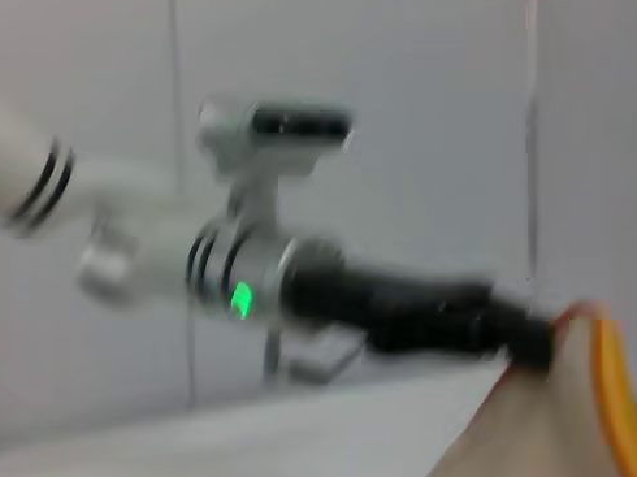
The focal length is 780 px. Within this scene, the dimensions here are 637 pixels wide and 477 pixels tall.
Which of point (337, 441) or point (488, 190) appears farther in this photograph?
point (488, 190)

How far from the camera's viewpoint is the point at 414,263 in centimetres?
92.3

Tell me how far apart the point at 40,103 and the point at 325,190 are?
12.10 inches

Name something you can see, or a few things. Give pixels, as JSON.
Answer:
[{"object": "bag", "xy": [541, 456]}, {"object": "orange band", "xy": [612, 391]}]

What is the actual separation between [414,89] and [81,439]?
51.0 cm

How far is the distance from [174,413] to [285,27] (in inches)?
16.68

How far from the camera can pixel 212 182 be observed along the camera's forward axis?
2.741ft

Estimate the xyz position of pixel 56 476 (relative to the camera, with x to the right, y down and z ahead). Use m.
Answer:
(-0.222, 0.202, 0.683)

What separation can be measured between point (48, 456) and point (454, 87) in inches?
22.68

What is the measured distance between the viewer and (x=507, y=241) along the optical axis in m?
0.956

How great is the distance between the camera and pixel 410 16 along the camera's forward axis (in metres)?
0.878

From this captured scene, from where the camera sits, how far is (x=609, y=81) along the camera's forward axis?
0.856 metres

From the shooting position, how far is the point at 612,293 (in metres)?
0.885

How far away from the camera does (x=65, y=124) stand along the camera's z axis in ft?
2.578

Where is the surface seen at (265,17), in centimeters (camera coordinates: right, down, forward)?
(-5.6, -23.4, 82.9)

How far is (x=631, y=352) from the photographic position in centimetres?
87.1

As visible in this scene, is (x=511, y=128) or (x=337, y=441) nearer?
(x=337, y=441)
